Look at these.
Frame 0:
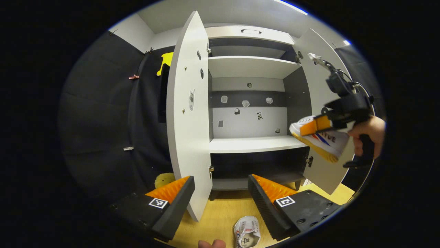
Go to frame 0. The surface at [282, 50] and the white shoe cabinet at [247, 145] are 680 mm apart.
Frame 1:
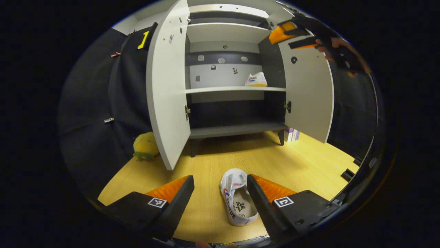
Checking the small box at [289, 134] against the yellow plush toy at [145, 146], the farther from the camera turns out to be the small box.
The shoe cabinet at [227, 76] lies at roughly 651 mm from the camera.
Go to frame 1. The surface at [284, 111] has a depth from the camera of 476 mm.
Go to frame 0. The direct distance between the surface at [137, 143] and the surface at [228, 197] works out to 831 mm.
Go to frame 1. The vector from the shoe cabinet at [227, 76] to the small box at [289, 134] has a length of 565 mm.
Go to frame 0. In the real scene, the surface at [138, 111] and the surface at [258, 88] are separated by 957 mm, point to point.
